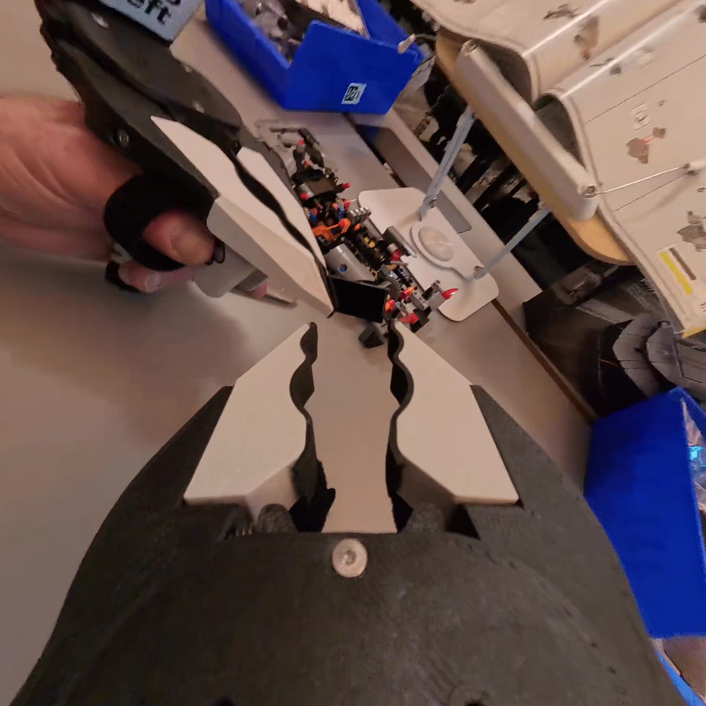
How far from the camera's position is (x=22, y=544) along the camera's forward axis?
0.143 metres

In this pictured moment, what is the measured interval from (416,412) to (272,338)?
19.5cm

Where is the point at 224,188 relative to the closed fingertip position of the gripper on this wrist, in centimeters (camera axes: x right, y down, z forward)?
(-5.3, -5.3, -3.1)

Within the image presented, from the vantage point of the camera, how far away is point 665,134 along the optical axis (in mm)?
248

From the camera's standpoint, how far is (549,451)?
0.356 m

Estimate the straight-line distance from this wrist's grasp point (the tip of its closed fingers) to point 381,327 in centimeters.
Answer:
12.6

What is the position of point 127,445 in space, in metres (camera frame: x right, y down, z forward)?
(-0.136, 0.056, 0.178)

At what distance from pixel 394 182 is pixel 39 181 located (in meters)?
0.449

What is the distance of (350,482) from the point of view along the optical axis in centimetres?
23.0

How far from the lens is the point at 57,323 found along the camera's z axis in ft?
0.620

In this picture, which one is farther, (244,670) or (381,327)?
(381,327)

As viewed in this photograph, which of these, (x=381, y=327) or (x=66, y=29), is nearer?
(x=66, y=29)

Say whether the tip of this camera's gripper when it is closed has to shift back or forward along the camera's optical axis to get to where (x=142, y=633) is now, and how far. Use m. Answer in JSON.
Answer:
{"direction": "back", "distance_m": 0.111}

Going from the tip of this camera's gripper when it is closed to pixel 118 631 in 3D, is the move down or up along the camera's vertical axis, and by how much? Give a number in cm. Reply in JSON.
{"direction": "down", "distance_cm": 5.4}

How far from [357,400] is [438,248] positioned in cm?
27.6

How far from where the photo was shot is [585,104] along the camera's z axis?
0.802 feet

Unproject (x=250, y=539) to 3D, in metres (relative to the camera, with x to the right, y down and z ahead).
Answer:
(-0.018, 0.032, 0.051)

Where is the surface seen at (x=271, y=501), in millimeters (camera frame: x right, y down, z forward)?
(-18, 33, 66)

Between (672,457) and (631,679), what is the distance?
1.260 feet

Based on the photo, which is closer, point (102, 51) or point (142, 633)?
point (142, 633)

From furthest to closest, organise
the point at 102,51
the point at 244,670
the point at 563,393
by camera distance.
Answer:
the point at 563,393 > the point at 102,51 > the point at 244,670

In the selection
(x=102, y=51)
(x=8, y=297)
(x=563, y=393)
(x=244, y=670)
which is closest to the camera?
(x=244, y=670)

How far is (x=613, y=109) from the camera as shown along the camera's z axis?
24.5 cm

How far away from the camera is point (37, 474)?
0.511 feet

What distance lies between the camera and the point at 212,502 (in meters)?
0.062

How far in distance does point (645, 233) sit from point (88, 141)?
1.250 ft

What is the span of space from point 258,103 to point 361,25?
0.989ft
